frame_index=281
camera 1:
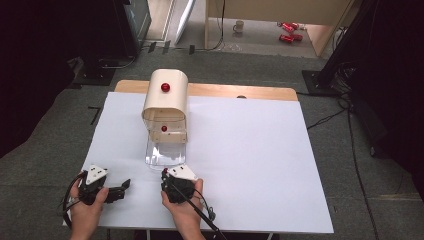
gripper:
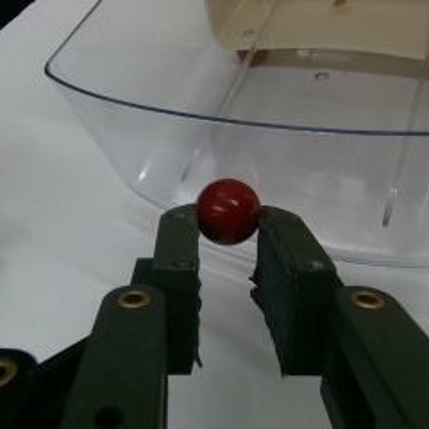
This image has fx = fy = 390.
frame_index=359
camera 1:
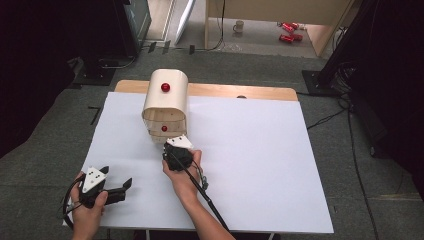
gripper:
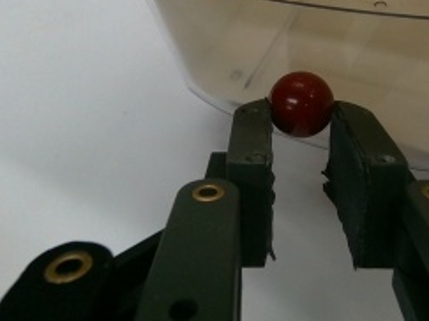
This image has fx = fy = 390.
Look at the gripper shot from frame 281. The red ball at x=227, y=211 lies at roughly ten centimetres from the camera.
